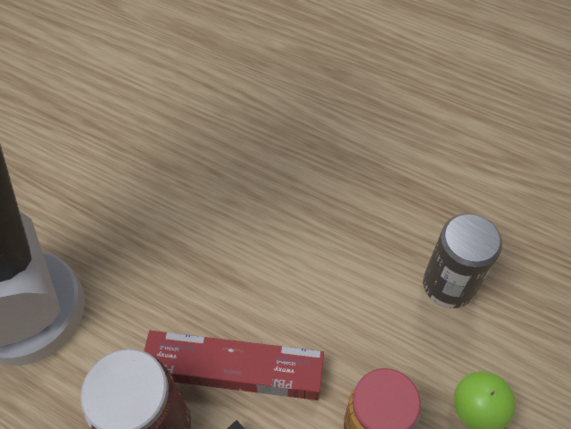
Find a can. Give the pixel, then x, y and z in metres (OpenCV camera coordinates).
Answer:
(461,260), at (0.188, 0.049, 0.671)

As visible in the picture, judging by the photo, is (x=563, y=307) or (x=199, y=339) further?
(x=563, y=307)

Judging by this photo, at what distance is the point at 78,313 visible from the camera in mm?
755

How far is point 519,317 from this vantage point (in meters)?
0.76

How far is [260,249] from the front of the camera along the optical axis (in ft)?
2.68

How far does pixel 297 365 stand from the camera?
70.0 centimetres

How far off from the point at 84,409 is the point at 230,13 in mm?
703

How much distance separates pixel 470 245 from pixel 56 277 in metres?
0.48

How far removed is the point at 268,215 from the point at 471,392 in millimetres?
338

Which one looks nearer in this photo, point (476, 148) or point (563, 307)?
point (563, 307)

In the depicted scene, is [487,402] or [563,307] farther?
[563,307]

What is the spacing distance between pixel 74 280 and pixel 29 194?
17.8 cm

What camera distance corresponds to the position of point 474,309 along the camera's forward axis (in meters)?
0.77

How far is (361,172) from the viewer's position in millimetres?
877

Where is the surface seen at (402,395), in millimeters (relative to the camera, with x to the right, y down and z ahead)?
(114, 176, 612)

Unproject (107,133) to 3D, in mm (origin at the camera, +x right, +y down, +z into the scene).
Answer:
(-259, -118, 918)

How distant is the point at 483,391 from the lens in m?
0.66

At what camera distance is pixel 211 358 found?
2.315 ft
